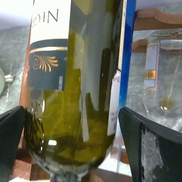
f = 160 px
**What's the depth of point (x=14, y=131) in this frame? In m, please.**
It's roughly 0.120 m from the lens.

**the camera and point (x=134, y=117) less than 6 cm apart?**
no

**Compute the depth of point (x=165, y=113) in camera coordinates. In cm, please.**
Close to 30.3 cm.

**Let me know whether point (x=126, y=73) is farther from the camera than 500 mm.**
no

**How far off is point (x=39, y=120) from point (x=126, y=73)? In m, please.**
Somewhere around 0.134 m.

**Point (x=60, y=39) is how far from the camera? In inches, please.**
Around 4.1 in.

